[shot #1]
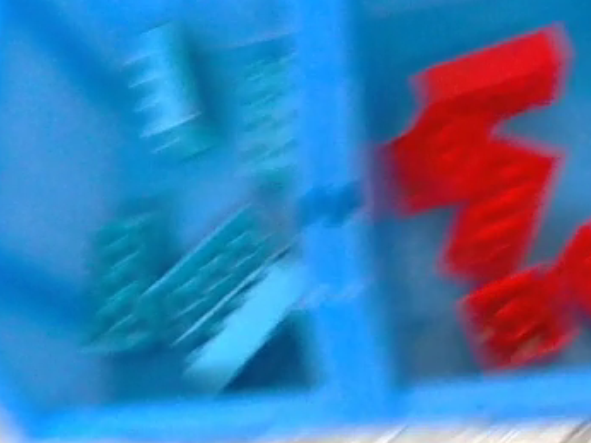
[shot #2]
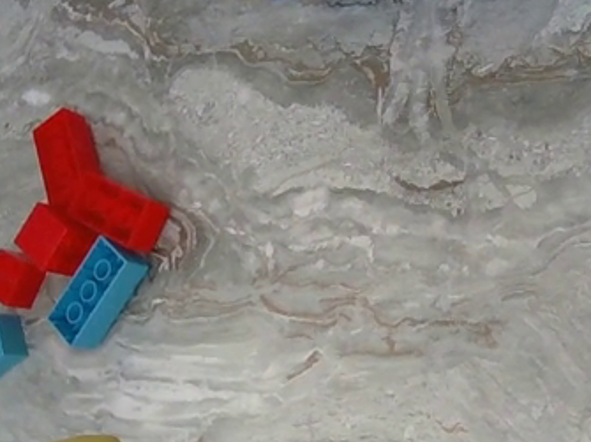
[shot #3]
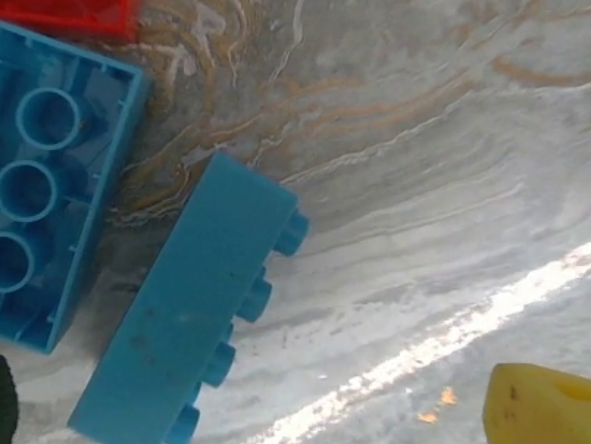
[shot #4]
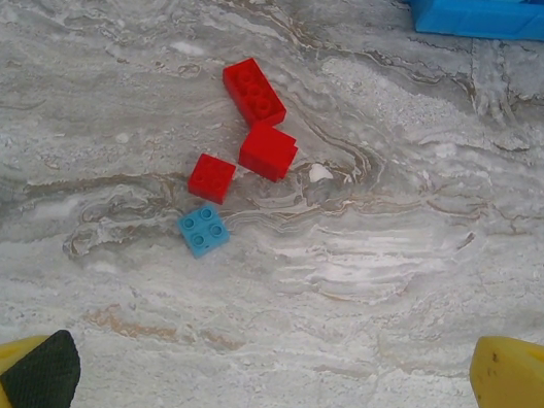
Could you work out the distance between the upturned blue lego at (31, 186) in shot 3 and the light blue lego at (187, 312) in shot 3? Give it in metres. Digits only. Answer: 0.044
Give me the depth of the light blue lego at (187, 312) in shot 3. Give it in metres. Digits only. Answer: 0.115
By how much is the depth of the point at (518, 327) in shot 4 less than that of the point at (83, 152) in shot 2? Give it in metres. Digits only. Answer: 0.142
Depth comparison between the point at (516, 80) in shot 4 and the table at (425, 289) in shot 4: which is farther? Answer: point at (516, 80) in shot 4
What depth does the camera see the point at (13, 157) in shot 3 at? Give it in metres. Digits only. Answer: 0.129
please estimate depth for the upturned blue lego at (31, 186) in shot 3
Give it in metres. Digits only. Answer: 0.120
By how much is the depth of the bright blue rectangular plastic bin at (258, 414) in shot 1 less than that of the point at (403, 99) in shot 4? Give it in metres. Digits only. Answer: 0.160
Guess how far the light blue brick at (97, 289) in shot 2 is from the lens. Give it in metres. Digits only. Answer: 0.449
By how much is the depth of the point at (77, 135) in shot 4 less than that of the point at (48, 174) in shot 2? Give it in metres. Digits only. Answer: 0.143
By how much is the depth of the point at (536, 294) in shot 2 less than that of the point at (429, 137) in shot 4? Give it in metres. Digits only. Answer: 0.084
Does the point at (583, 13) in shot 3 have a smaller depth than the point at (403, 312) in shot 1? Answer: Yes.
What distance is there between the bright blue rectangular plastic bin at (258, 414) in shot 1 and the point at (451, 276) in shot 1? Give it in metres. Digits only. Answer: 0.115
